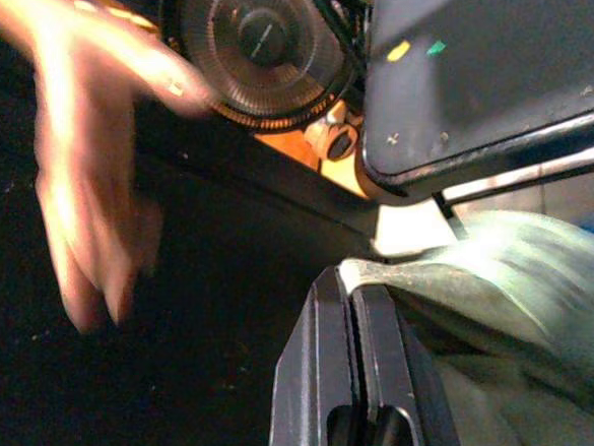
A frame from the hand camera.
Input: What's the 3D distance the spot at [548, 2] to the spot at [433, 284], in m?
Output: Close to 0.424 meters.
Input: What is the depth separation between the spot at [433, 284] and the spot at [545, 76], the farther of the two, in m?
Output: Close to 0.264 meters.
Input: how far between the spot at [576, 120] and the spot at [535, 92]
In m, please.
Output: Around 0.048 meters.
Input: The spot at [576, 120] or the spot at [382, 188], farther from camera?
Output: The spot at [382, 188] is the more distant one.
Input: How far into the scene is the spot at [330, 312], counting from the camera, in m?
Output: 0.085 meters, roughly.
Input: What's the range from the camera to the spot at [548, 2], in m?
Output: The camera is 0.394 meters from the spot at [548, 2].
